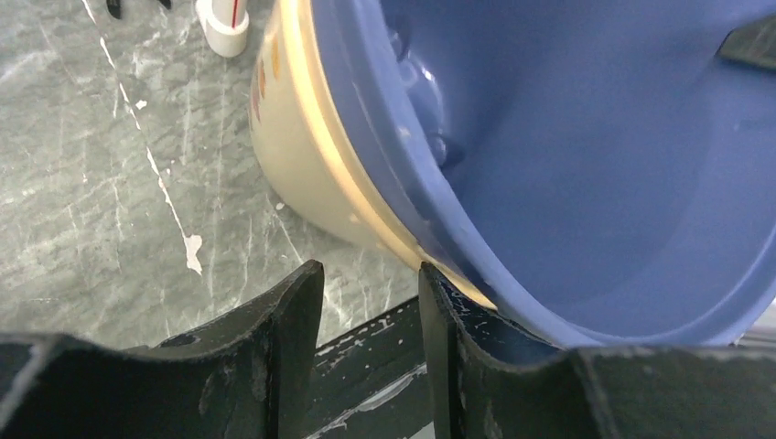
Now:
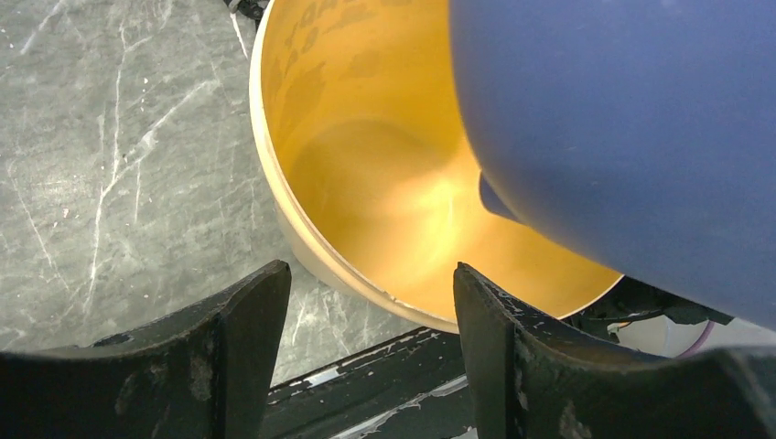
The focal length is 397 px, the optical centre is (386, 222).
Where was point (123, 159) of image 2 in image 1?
out of view
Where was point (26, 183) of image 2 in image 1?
out of view
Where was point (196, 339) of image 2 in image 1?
on the gripper
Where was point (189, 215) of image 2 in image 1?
[26, 230]
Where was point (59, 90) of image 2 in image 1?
out of view
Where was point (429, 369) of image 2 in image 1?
[355, 381]
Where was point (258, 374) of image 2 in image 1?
on the gripper
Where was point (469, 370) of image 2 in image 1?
on the gripper
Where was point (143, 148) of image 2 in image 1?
out of view
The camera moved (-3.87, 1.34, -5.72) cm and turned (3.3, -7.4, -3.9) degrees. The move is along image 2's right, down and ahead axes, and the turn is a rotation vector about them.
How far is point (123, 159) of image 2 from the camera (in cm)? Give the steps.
Same point in image 1: out of view, so can't triangulate
Depth by eye ≈ 36.8 cm
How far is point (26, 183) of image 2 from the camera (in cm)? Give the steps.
Same point in image 1: out of view, so can't triangulate
Depth by eye ≈ 34.2 cm
